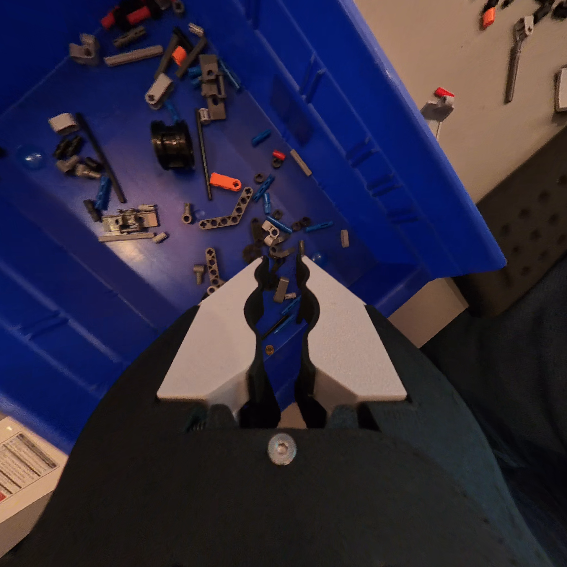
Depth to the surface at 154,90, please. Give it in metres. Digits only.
0.166
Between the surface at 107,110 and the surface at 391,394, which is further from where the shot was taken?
surface at 107,110
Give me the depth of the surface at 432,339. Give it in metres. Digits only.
0.285
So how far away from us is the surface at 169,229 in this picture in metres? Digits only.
0.190
